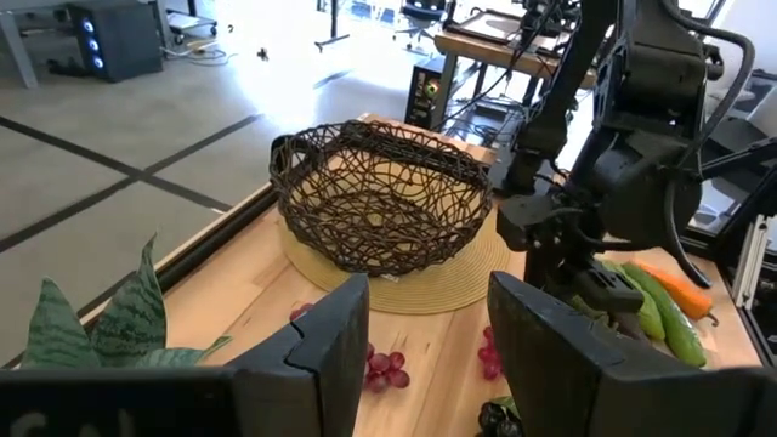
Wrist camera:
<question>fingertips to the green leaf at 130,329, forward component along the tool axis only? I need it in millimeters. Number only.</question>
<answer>100</answer>
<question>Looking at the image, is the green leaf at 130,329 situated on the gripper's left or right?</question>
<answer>left</answer>
